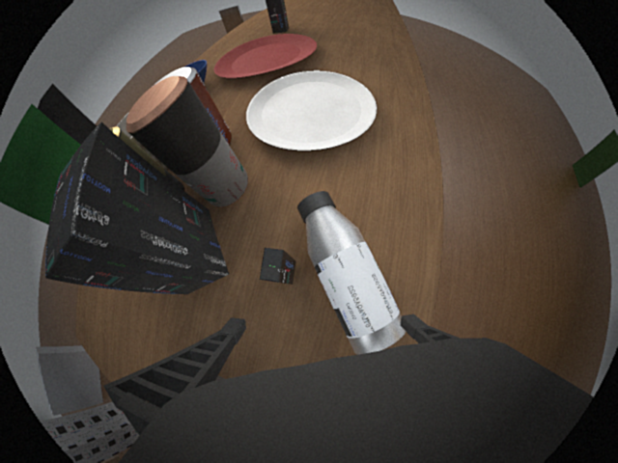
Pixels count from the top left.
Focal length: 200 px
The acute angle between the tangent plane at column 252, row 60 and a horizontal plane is 0 deg.
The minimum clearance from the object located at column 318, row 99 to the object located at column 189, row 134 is 37 millimetres.
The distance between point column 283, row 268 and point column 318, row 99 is 228 millimetres.
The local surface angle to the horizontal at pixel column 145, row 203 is 90 deg.
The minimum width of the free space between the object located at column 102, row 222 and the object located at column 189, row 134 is 6 millimetres.
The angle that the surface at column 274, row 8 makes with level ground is 90 deg.
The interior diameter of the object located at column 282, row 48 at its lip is 202 millimetres.
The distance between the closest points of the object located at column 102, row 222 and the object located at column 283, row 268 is 50 millimetres.
